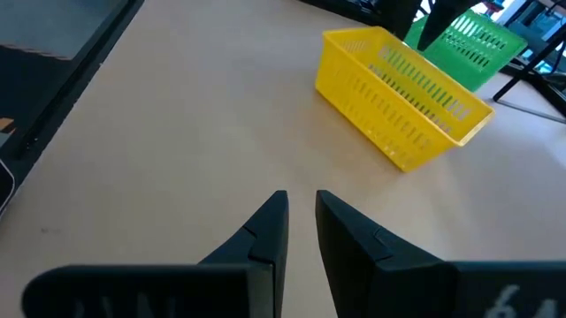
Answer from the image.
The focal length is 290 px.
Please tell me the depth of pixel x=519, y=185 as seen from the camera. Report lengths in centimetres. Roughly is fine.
Roughly 32 cm.
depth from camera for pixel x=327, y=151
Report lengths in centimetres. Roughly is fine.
Roughly 25 cm.
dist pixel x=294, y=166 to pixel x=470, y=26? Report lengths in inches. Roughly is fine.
Roughly 15 in.
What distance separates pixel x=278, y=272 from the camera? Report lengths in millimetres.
Roughly 62 mm.
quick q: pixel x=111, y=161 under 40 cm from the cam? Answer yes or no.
Yes.
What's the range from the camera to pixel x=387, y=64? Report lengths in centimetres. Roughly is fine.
Roughly 34 cm.
